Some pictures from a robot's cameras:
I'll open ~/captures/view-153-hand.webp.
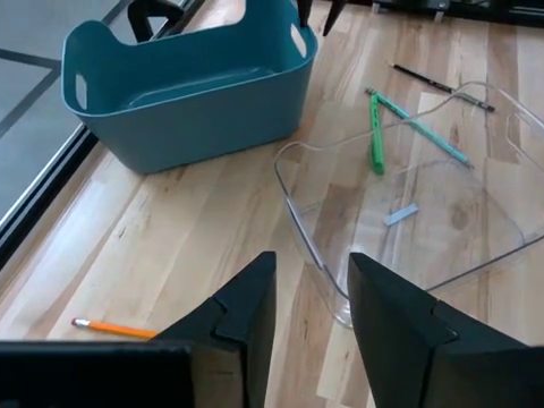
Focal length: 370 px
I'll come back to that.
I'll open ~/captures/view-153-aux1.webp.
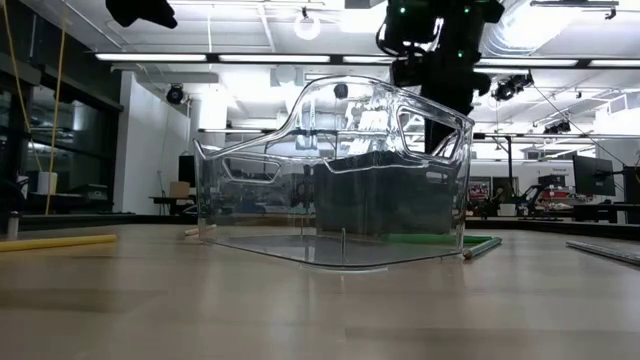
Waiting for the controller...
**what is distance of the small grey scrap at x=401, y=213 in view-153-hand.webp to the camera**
41.5 cm

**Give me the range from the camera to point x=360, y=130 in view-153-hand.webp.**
48.8 cm

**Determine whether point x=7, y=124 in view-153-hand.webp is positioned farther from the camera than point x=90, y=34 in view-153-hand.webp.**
yes

